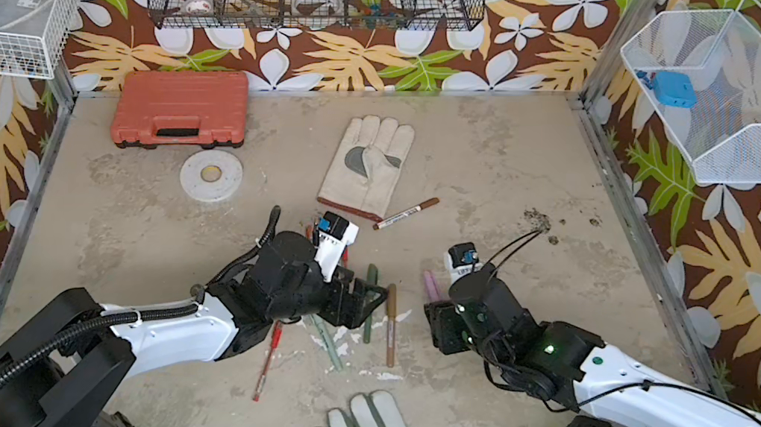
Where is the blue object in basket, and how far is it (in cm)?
(672, 89), 87.2 cm
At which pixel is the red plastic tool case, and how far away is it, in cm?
(156, 108), 116.0 cm
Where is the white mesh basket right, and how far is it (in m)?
(743, 103), 0.827 m
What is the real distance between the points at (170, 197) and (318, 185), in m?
0.287
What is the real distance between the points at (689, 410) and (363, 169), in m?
0.661
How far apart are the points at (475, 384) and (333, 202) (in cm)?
38.8
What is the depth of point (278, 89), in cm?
126.2
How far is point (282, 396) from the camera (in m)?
0.832
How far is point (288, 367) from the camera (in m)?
0.860
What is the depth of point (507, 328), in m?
0.633
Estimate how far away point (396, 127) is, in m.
1.151
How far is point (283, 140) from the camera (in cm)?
115.4
